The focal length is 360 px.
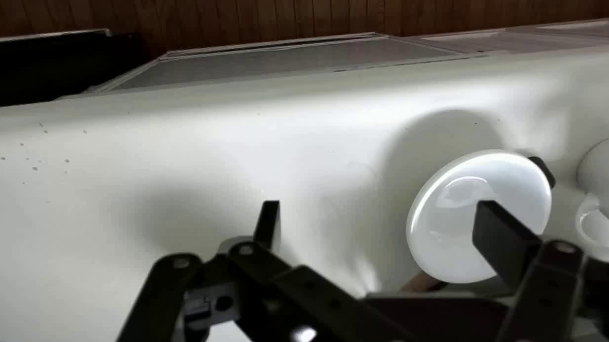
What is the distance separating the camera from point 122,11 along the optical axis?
0.80 metres

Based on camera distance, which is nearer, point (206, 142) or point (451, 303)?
point (451, 303)

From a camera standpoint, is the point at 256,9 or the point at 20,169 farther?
the point at 256,9

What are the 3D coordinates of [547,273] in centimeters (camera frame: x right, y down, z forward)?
(6.3, 2.7, 9.4)

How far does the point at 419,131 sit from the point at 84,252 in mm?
323

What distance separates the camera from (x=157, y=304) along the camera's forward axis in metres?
0.09

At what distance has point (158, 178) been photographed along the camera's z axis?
0.31m

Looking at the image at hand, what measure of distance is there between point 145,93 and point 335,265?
244 mm

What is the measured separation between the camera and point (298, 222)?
0.35 meters

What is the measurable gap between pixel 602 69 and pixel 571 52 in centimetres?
3.1

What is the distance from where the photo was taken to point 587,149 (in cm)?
35.8

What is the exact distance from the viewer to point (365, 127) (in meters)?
0.32

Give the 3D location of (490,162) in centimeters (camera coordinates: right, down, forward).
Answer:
(16.8, -0.8, 32.5)

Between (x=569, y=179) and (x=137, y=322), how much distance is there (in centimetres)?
42.6

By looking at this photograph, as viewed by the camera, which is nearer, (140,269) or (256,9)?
(140,269)

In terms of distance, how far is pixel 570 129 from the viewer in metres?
0.34

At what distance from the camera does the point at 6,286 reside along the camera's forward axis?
0.34m
